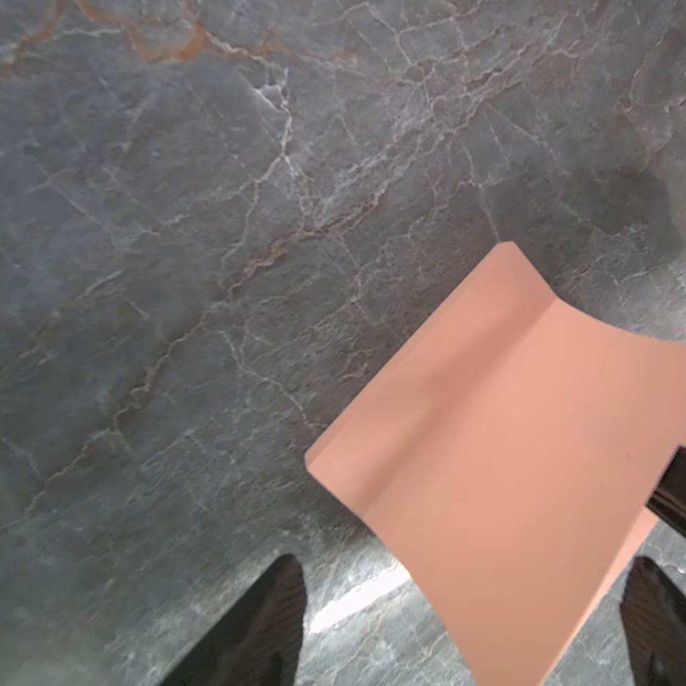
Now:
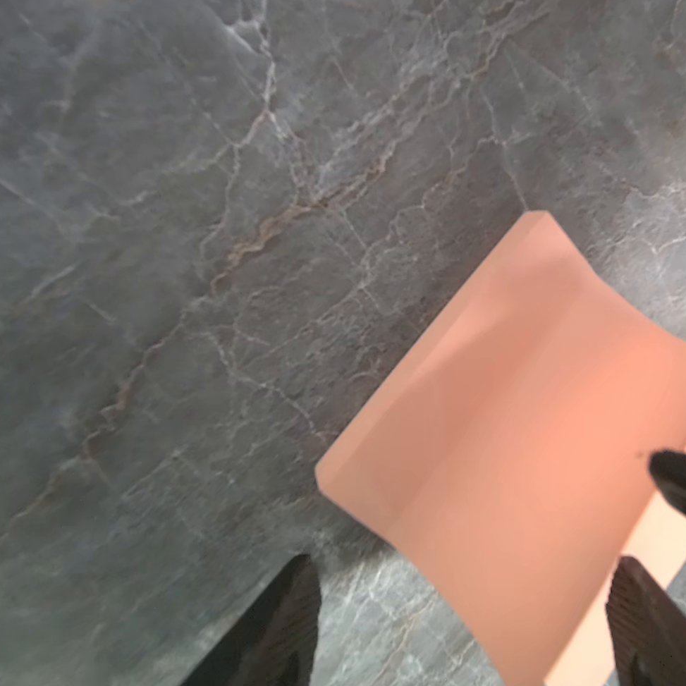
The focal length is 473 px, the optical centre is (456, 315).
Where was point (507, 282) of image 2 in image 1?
[481, 302]
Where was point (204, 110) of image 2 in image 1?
[232, 152]
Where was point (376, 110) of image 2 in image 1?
[372, 156]
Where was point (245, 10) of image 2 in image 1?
[270, 77]
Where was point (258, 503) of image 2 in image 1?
[254, 483]
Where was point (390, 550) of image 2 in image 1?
[369, 538]
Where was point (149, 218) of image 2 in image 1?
[182, 235]
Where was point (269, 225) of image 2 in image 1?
[279, 245]
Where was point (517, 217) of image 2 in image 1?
[491, 247]
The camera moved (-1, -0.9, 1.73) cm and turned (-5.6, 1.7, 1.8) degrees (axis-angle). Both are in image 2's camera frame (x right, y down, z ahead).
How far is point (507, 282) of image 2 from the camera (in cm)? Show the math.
In image 1: (481, 302)
Lens distortion: small
Corrected for the turn = (481, 302) rotated by (5.6, -1.7, -1.8) degrees = (466, 255)
Parallax in x = 466 - 507 = -41 px
Pixels from centre = 466 - 456 = 10 px
Depth = (focal length * move right - pixels from centre * move ahead) / parallax = (473 * (-1) - 10 * 1.73) / (-41) = (-473 - 17.3) / (-41) = -490.3 / (-41) = 12.0 cm
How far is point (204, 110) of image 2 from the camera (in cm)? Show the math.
In image 1: (232, 152)
Lens distortion: small, but non-square pixels can throw off triangulation
Estimated depth: about 9.2 cm
